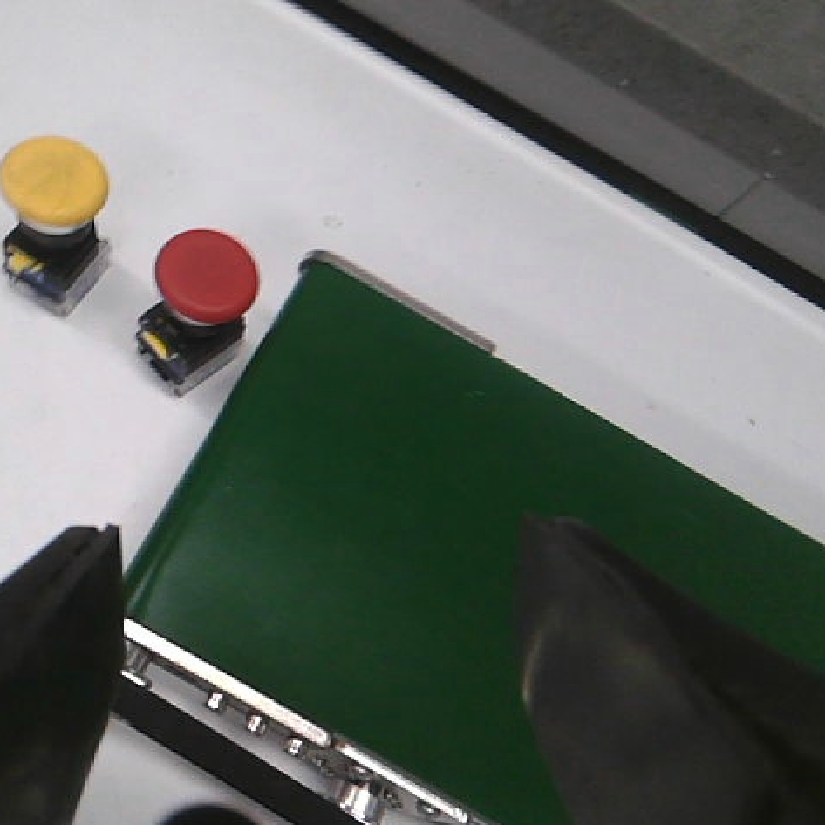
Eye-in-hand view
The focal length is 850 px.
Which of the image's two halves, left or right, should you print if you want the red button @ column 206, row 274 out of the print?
right
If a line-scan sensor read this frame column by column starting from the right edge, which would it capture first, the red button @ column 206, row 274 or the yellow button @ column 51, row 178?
the red button
